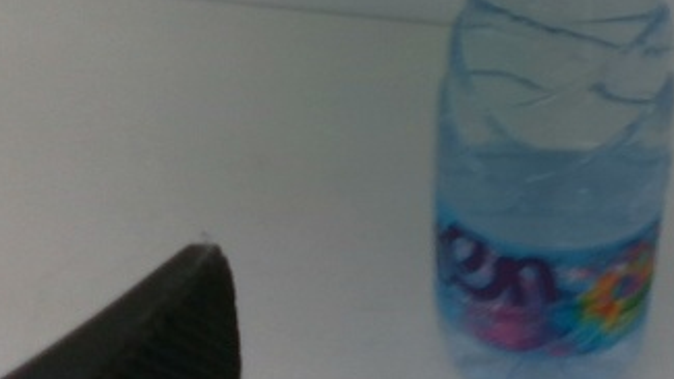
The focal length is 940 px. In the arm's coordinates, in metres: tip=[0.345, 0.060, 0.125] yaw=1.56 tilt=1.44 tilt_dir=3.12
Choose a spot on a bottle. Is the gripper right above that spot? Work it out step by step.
Bottle: pixel (558, 108)
Spot straight below the gripper: below the image
Gap right in the image ≈ 0.016 m
Gap up in the image ≈ 0.109 m
Image right, in the arm's axes = (cos(yaw), sin(yaw)) = (cos(1.56), sin(1.56)) = (0.011, 1.000)
Image up, in the arm's axes = (-sin(yaw), cos(yaw)) = (-1.000, 0.011)
Move = gap right · image right + gap up · image up = 0.016 · (0.011, 1.000) + 0.109 · (-1.000, 0.011) = (-0.109, 0.017) m
Target = tip + move = (0.345, 0.060) + (-0.109, 0.017) = (0.236, 0.077) m
Distance to move = √((-0.109)² + 0.017²) = 0.110 m
Lined up (within 0.02 m)? 0.110 ≥ 0.02, so no
